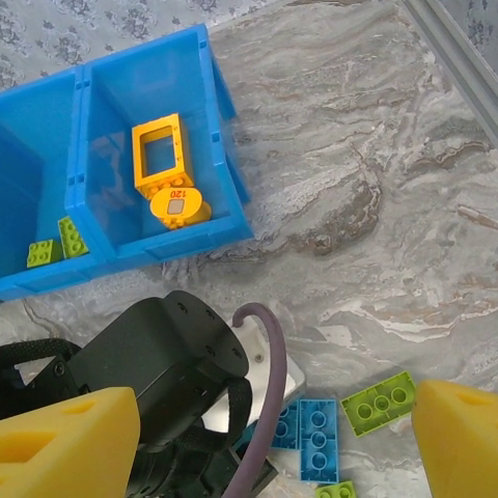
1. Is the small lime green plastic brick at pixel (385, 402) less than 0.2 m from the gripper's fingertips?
No
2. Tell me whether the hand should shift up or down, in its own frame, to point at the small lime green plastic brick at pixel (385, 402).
Down
